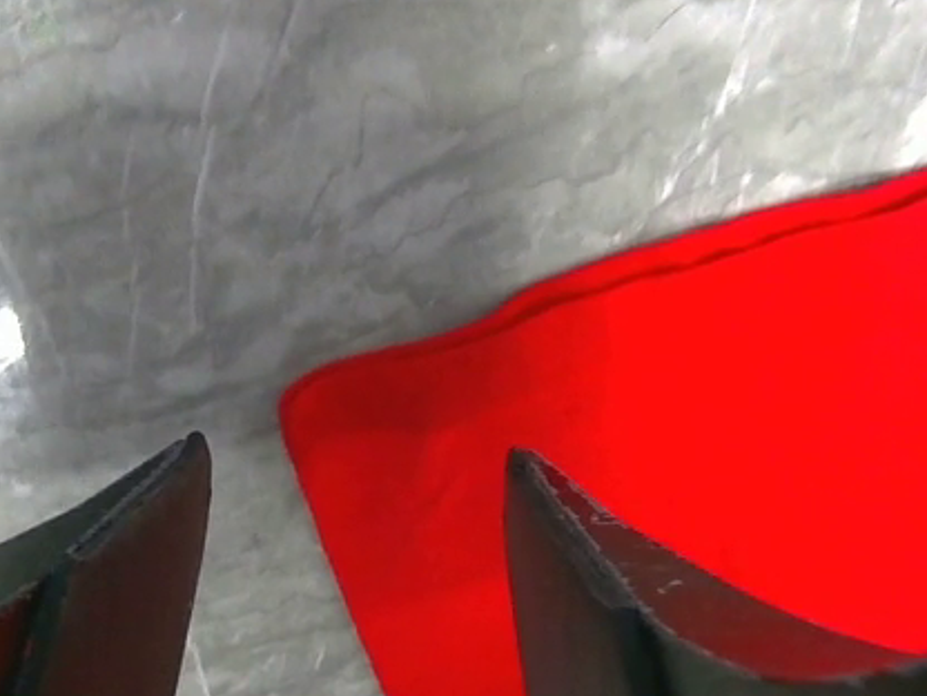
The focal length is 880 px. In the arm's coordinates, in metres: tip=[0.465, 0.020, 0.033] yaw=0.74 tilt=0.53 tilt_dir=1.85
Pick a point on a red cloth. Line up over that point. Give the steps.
Red cloth: pixel (785, 389)
Going straight down, the gripper lands at: (334, 416)
Gap right in the picture: about 0.099 m
Gap up in the picture: about -0.005 m, after correcting for the viewing angle (in raw pixels, the point is above the landing spot)
Picture right, in the arm's axes = (cos(yaw), sin(yaw)) = (cos(0.74), sin(0.74)) = (0.738, 0.674)
Picture up, in the arm's axes = (-sin(yaw), cos(yaw)) = (-0.674, 0.738)
Move = gap right * picture right + gap up * picture up = 0.099 * (0.738, 0.674) + (-0.005) * (-0.674, 0.738) = (0.076, 0.063) m
Goal = tip + move = (0.465, 0.020) + (0.076, 0.063) = (0.541, 0.083) m
Length of the move = sqrt(0.076^2 + 0.063^2) = 0.099 m
Lined up before the move (within 0.02 m)? 0.099 >= 0.02, so no
